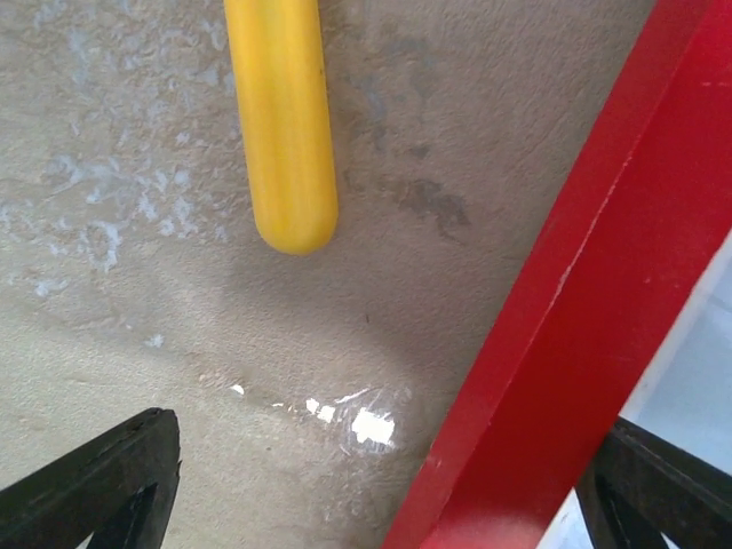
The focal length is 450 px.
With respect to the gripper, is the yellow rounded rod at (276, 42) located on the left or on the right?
left
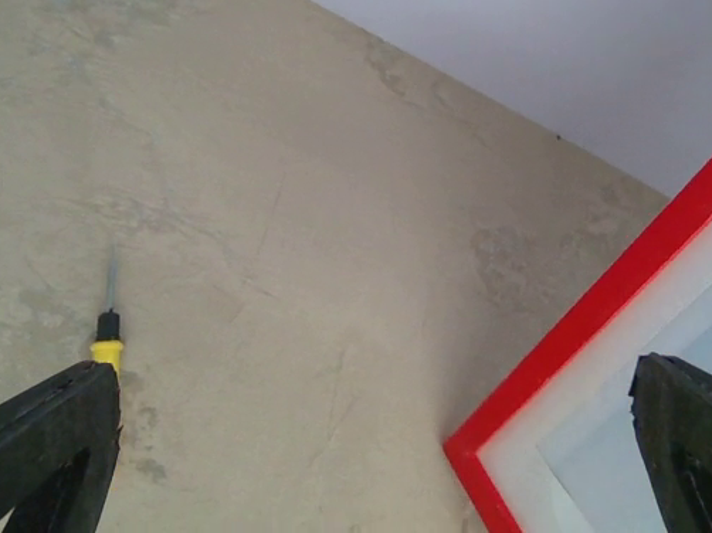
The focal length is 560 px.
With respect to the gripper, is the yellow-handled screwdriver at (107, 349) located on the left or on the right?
left
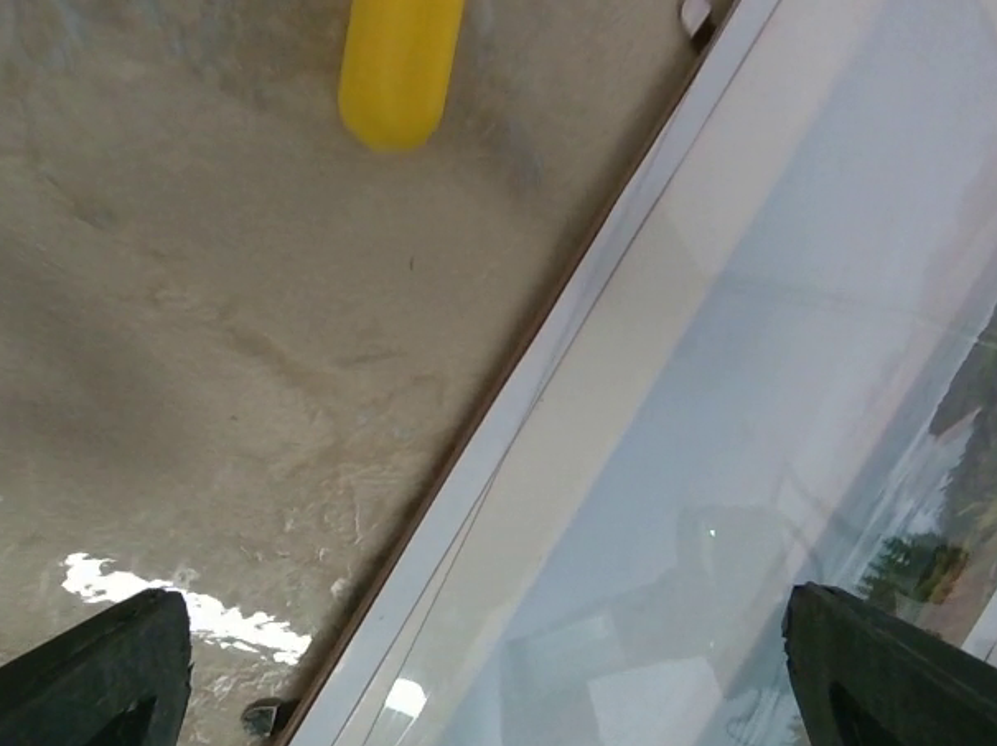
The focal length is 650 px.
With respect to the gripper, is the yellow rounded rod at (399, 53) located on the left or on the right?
left
